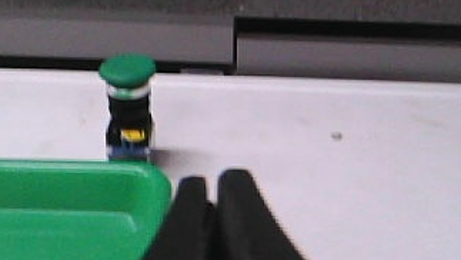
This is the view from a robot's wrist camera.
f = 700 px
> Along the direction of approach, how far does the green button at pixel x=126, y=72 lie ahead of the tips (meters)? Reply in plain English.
0.324 m or so.
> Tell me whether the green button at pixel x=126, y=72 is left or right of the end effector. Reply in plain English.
Left, that's it.
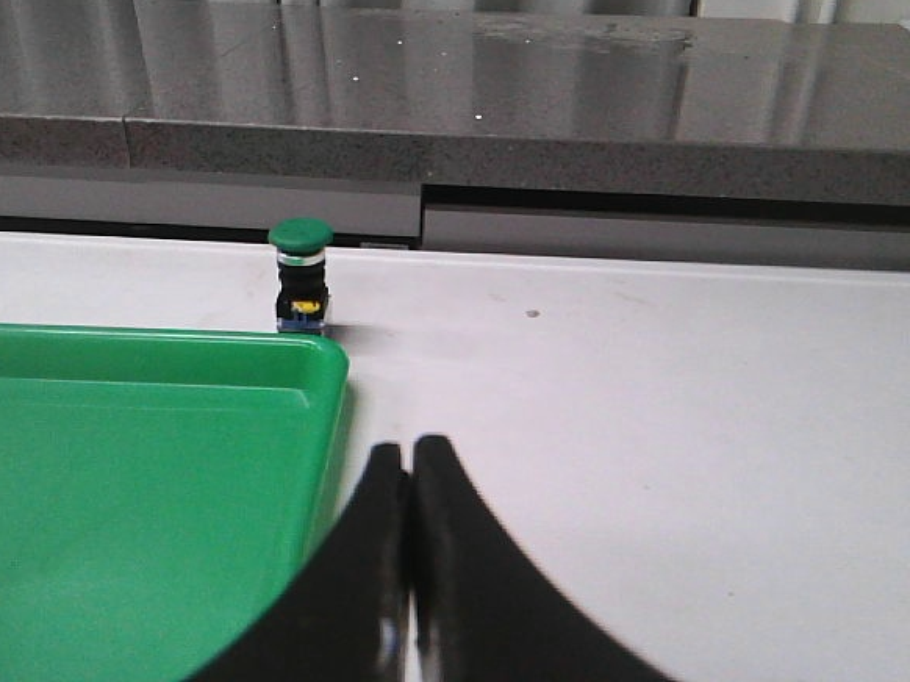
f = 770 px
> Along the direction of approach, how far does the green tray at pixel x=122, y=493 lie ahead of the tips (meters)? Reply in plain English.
0.211 m or so.
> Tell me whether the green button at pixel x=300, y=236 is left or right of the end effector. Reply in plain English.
Left, that's it.
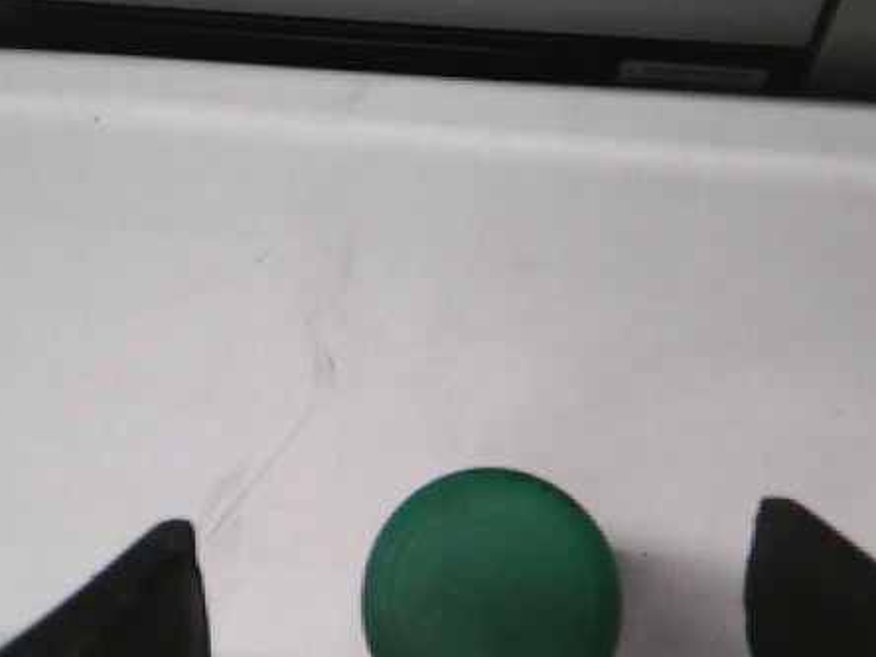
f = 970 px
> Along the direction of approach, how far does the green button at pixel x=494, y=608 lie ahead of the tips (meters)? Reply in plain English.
0.018 m or so.
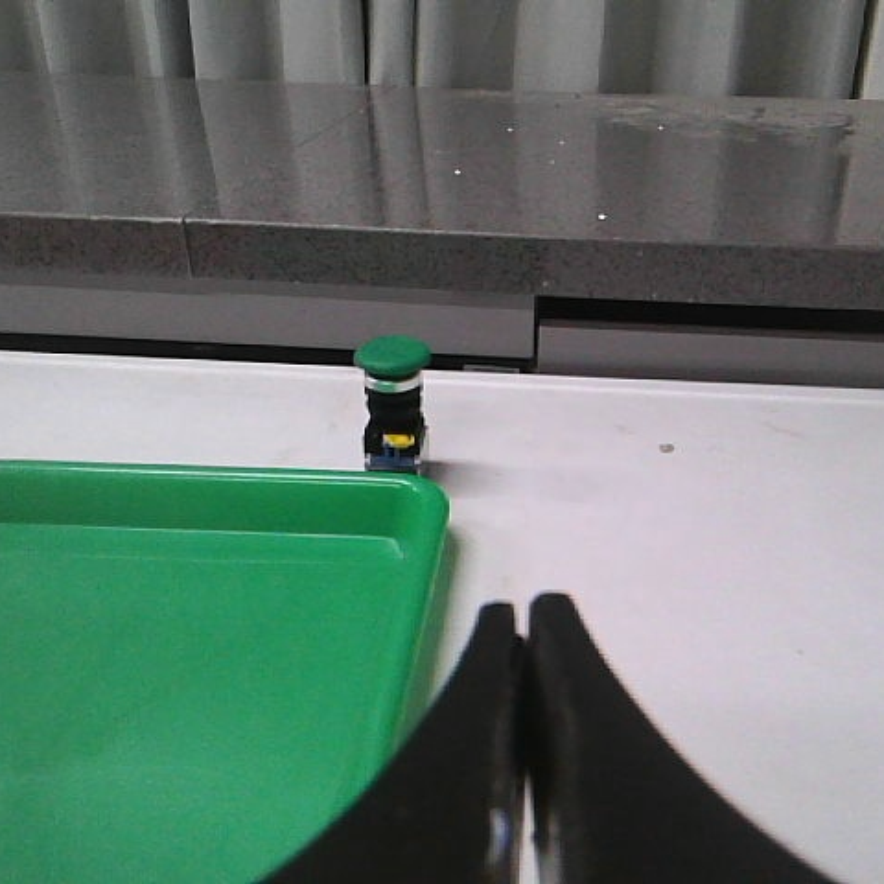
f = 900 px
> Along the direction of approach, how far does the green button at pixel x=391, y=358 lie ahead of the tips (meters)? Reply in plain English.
0.329 m or so.
